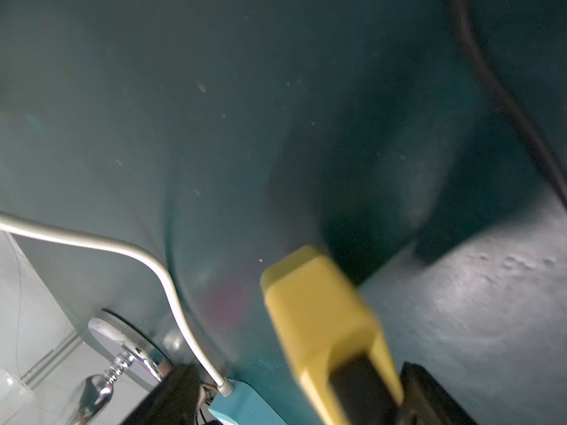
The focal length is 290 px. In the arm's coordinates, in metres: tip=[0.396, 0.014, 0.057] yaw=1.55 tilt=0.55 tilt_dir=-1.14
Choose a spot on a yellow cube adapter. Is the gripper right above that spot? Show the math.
Yellow cube adapter: at (327, 327)
Where the gripper would land: (340, 281)
Gap right in the picture ≈ 0.008 m (as if seen from straight overhead; perspective puts the point's pixel left of the landing spot)
Gap up in the picture ≈ 0.028 m (as if seen from straight overhead; perspective puts the point's pixel below the landing spot)
Picture right, in the arm's axes = (cos(yaw), sin(yaw)) = (cos(1.55), sin(1.55)) = (0.021, 1.000)
Picture up, in the arm's axes = (-sin(yaw), cos(yaw)) = (-1.000, 0.021)
Move = gap right × picture right + gap up × picture up = 0.008 × (0.021, 1.000) + 0.028 × (-1.000, 0.021) = (-0.028, 0.009) m
New position = tip + move = (0.396, 0.014) + (-0.028, 0.009) = (0.368, 0.023) m
Length of the move = √((-0.028)² + 0.009²) = 0.029 m
Lined up (within 0.02 m)? 0.029 ≥ 0.02, so no
